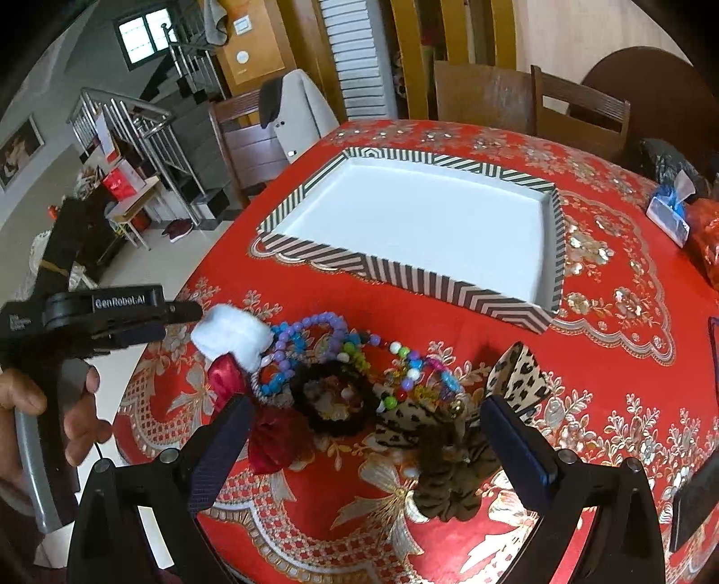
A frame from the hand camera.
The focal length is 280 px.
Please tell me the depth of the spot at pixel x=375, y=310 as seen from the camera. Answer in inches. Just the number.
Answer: 10
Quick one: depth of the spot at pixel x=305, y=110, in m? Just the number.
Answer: 0.69
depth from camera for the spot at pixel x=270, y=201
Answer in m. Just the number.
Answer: 0.40
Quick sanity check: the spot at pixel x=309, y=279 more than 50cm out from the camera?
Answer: Nope
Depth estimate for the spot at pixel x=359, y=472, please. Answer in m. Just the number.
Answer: 0.18
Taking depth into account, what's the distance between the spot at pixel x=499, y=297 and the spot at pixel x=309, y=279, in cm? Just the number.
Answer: 19
